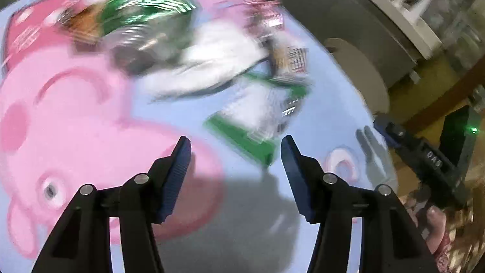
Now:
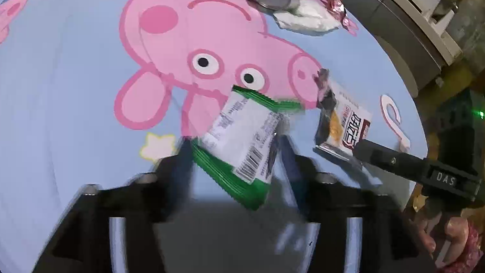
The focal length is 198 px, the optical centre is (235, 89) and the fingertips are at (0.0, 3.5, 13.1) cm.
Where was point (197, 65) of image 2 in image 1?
[47, 196]
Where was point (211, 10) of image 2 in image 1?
[61, 97]
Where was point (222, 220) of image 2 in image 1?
out of view
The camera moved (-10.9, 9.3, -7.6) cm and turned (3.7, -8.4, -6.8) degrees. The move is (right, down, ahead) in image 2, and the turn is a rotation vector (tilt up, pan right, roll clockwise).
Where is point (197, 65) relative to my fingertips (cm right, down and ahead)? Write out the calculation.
Same point in image 1: (47, 196)
Lens distortion: too large to triangulate
Estimated depth ≈ 17.4 cm
Right of the camera = (x − centre x) × depth ÷ focal length = (197 − 235) × 17.4 ÷ 198 = -3.3 cm
Down from the camera = (y − centre y) × depth ÷ focal length = (65 − 89) × 17.4 ÷ 198 = -2.1 cm
Offset = (right, down, depth) − fingertips = (-3.3, -2.1, 17.4) − (0.0, 3.5, 13.1) = (-3.3, -5.6, 4.3) cm
Between the fingers? no
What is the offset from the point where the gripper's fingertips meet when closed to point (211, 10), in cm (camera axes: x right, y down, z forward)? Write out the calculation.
Same point in image 1: (61, 97)
Lens distortion: too large to triangulate
Estimated depth ≈ 22.4 cm
Right of the camera ≈ -2.9 cm
Down from the camera ≈ -9.4 cm
Offset = (right, down, depth) − fingertips = (-2.9, -9.4, 22.4) − (0.0, 3.5, 13.1) = (-2.9, -12.9, 9.3) cm
Between the fingers? no
